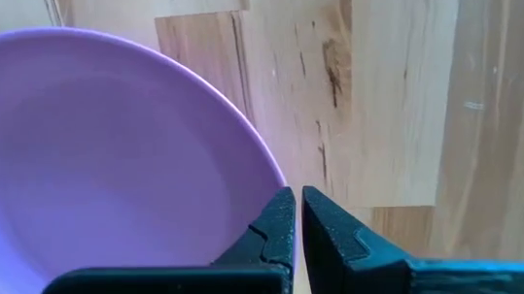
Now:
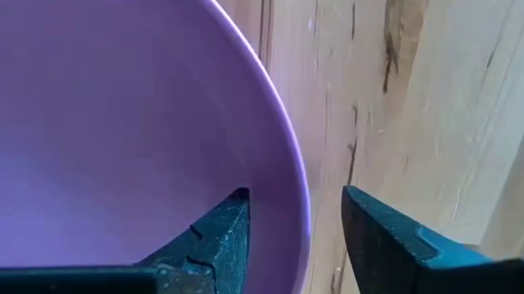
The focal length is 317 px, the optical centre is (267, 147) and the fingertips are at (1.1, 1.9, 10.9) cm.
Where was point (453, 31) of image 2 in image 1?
[374, 58]
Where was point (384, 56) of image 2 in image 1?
[329, 83]
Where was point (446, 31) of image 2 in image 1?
[369, 59]
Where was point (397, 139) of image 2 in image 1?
[352, 138]
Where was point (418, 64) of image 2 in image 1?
[355, 84]
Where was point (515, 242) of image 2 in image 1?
[461, 197]
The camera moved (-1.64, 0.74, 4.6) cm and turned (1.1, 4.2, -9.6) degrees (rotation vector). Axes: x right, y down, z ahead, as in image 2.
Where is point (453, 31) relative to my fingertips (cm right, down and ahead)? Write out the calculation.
In image 1: (374, 58)
Lens distortion: small
With the camera's turn undone = (374, 58) rotated by (-1.1, -4.2, 9.6) degrees = (361, 83)
Parallax in x = 361 - 453 = -92 px
Pixels from centre = 361 - 267 = 94 px
Depth = (focal length * move right - pixels from centre * move ahead) / parallax = (317 * (-1.64) - 94 * 4.6) / (-92) = (-519.88 - 432.4) / (-92) = -952.28 / (-92) = 10.4 cm
Right of the camera = (x - centre x) * depth / focal length = (453 - 267) * 10.4 / 317 = 6.1 cm
Down from the camera = (y - centre y) * depth / focal length = (31 - 147) * 10.4 / 317 = -3.8 cm
Offset = (right, down, depth) - fingertips = (6.1, -3.8, 10.4) - (1.1, 1.9, 10.9) = (5.0, -5.7, -0.5) cm
Between the fingers? no
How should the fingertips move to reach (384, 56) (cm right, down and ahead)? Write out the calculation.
In image 1: (329, 83)
Lens distortion: small
With the camera's turn undone = (329, 83) rotated by (-1.1, -4.2, 9.6) degrees = (314, 99)
Parallax in x = 314 - 384 = -70 px
Pixels from centre = 314 - 267 = 47 px
Depth = (focal length * move right - pixels from centre * move ahead) / parallax = (317 * (-1.64) - 47 * 4.6) / (-70) = (-519.88 - 216.2) / (-70) = -736.08 / (-70) = 10.5 cm
Right of the camera = (x - centre x) * depth / focal length = (384 - 267) * 10.5 / 317 = 3.9 cm
Down from the camera = (y - centre y) * depth / focal length = (56 - 147) * 10.5 / 317 = -3.0 cm
Offset = (right, down, depth) - fingertips = (3.9, -3.0, 10.5) - (1.1, 1.9, 10.9) = (2.8, -4.9, -0.4) cm
Between the fingers? no
